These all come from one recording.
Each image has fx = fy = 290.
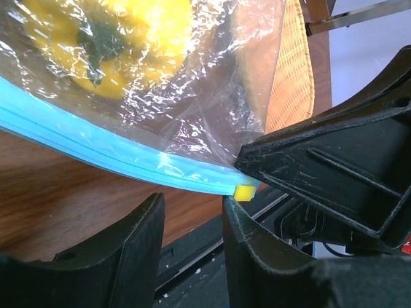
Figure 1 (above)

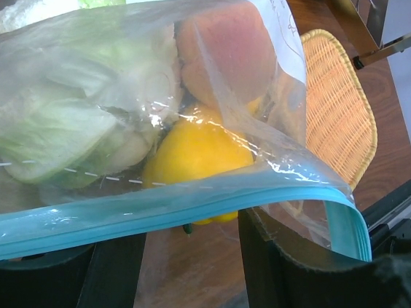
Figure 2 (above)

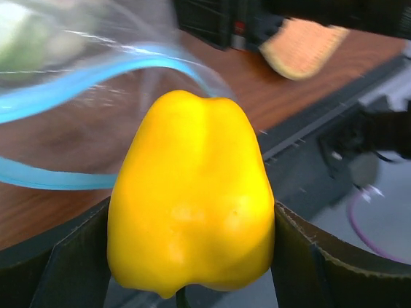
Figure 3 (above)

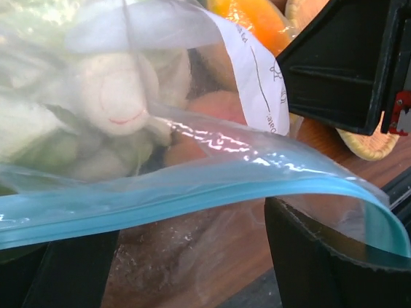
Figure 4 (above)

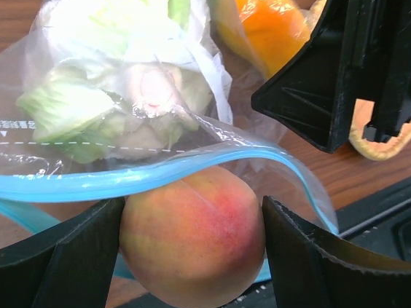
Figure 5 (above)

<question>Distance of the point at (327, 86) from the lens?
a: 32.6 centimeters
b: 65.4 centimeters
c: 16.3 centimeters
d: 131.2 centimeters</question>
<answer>c</answer>
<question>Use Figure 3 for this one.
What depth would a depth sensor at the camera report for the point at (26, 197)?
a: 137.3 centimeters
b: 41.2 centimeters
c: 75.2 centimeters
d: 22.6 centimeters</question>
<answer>d</answer>
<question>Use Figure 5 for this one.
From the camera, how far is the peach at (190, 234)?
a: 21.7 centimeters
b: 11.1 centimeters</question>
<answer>b</answer>
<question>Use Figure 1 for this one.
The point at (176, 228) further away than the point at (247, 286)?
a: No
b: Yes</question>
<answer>b</answer>
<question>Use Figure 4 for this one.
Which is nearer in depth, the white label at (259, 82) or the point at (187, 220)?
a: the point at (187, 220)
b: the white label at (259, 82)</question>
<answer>b</answer>
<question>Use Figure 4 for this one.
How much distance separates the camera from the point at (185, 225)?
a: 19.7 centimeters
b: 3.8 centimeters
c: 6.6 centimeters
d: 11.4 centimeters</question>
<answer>a</answer>
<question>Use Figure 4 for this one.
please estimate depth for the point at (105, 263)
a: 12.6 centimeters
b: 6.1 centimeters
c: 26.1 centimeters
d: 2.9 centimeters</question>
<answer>a</answer>
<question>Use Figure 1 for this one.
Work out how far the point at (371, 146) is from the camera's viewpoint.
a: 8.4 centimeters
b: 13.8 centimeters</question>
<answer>b</answer>
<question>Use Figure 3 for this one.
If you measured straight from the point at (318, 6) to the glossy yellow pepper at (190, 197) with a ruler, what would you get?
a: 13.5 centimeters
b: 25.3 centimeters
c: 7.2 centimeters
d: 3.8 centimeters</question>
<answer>a</answer>
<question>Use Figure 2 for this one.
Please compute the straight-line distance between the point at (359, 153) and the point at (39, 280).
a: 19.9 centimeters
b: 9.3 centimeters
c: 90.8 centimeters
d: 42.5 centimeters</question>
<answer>d</answer>
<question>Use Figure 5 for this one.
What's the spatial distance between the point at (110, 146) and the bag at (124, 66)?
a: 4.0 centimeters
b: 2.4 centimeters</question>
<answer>a</answer>
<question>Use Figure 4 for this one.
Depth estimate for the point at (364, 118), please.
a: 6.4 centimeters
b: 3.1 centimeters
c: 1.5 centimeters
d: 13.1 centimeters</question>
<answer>d</answer>
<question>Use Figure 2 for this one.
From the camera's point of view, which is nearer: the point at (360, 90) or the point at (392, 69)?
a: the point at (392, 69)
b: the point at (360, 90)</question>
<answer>b</answer>
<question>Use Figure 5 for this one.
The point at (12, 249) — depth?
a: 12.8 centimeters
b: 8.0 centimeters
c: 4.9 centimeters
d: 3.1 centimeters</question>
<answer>b</answer>
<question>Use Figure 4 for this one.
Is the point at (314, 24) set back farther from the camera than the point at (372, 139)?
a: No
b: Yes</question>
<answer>a</answer>
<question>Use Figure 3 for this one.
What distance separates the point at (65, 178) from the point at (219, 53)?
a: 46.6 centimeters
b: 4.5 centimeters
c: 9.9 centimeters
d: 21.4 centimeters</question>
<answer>d</answer>
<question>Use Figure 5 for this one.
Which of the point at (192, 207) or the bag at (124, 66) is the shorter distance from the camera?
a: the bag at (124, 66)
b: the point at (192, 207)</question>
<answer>b</answer>
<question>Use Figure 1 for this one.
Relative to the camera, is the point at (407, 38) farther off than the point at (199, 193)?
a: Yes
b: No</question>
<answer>a</answer>
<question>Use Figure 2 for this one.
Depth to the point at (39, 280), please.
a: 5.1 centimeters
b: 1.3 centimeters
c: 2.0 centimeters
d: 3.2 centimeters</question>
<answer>a</answer>
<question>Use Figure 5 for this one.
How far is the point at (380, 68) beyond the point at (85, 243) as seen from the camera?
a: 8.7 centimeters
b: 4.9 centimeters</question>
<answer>b</answer>
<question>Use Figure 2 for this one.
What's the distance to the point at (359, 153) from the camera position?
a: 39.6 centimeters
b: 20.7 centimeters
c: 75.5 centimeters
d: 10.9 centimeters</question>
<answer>a</answer>
